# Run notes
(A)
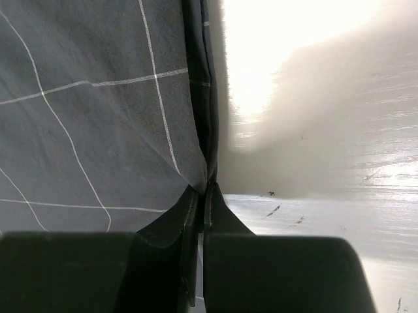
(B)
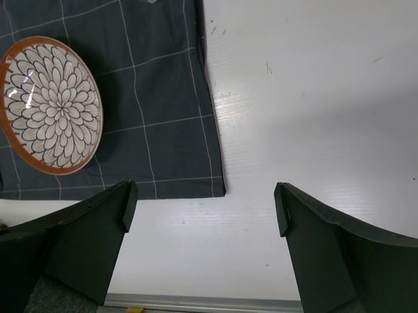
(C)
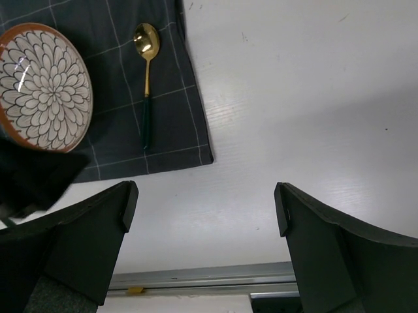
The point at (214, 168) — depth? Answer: 39.4 cm
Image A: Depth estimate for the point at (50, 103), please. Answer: 16.0 cm
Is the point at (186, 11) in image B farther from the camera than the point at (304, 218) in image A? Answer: yep
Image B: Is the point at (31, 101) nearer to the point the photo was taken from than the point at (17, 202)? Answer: yep
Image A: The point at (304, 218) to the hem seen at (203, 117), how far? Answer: 7.5 cm
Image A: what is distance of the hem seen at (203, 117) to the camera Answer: 12.4 cm
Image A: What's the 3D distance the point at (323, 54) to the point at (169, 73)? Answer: 6.7 cm
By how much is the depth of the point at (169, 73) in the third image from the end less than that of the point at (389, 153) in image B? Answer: 18.3 cm
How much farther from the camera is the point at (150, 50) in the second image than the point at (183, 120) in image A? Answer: 22.2 cm
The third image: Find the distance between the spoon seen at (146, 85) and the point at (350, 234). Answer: 36.5 cm
